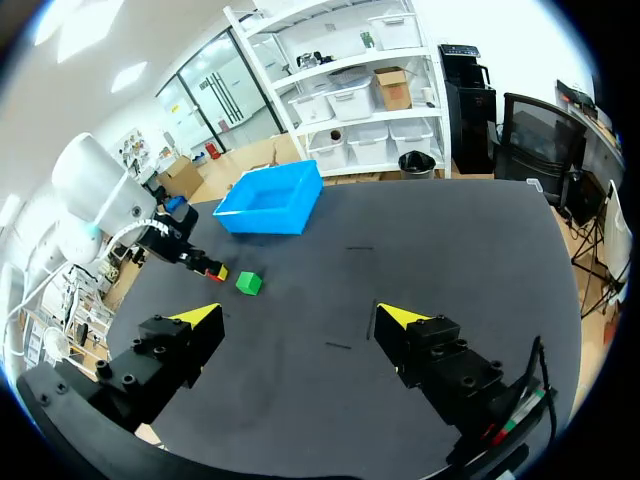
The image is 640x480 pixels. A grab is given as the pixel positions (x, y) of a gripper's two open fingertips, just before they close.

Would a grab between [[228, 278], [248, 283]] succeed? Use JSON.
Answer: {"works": false, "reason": "finger_hits_object"}

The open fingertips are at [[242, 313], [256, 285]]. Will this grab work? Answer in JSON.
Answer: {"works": false, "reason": "finger_hits_object"}

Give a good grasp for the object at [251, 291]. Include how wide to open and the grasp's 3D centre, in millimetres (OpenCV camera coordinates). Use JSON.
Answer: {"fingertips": [[244, 299], [258, 272]], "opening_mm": 57, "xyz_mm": [-102, 94, 364]}

